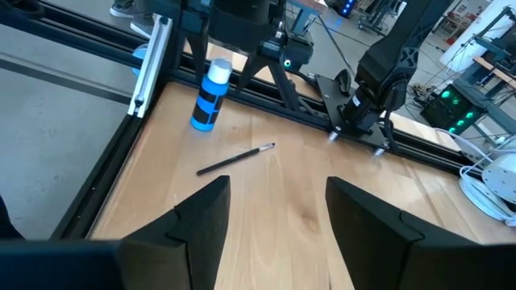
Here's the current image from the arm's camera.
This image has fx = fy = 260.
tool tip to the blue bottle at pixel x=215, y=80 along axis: 22.6 cm
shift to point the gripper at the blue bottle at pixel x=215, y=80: left: 6.0 cm, then up: 1.6 cm
